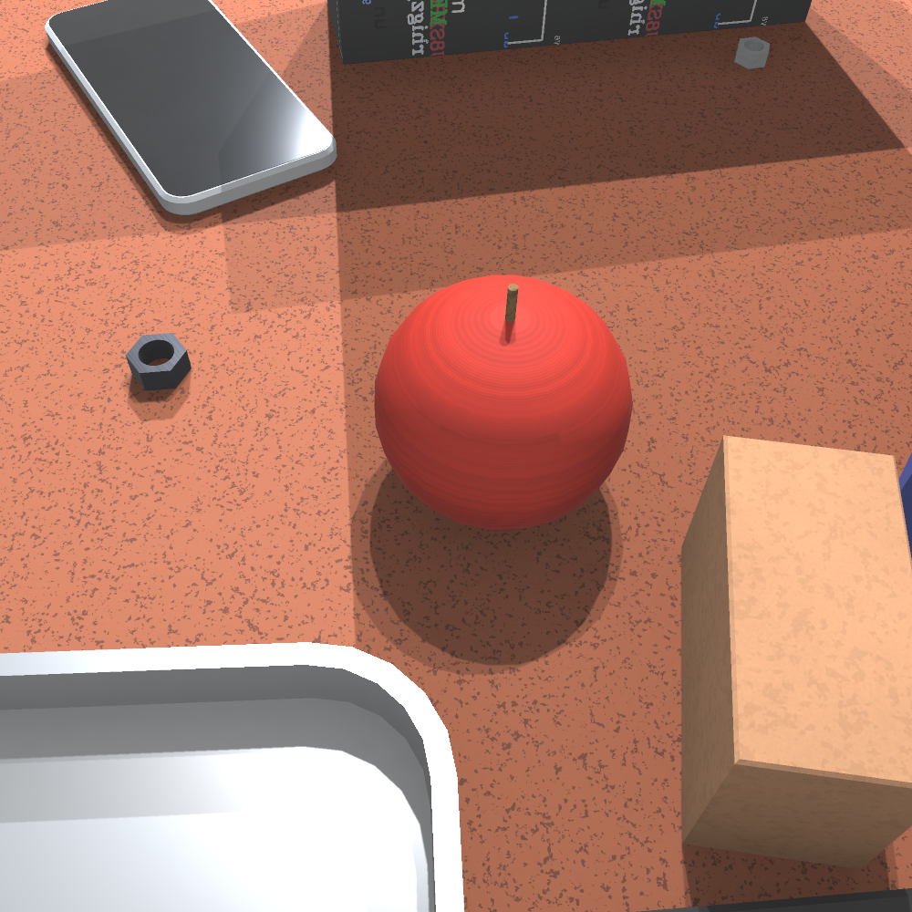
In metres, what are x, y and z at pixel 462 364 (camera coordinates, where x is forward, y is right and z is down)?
(0.243, 0.002, -0.022)

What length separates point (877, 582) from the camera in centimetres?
21.8

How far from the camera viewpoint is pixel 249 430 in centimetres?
30.5

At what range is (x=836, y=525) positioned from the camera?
0.23 metres

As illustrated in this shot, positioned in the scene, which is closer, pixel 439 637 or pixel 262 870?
pixel 262 870

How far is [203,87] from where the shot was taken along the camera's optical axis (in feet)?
1.31

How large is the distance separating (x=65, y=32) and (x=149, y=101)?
0.07m

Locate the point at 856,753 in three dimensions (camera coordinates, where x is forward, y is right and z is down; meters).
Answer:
(0.195, 0.077, 0.057)

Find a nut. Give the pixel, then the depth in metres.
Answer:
[156, 351], 0.319 metres

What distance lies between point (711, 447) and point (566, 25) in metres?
0.22

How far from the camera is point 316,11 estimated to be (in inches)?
17.78

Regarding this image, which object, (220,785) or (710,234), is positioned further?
(710,234)

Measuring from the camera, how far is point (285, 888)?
223 mm

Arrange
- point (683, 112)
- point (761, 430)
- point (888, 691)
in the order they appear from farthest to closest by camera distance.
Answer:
point (683, 112) → point (761, 430) → point (888, 691)

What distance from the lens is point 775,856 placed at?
232mm

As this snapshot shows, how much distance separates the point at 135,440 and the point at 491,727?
0.14 metres

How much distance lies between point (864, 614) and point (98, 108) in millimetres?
333

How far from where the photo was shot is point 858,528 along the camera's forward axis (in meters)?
0.23
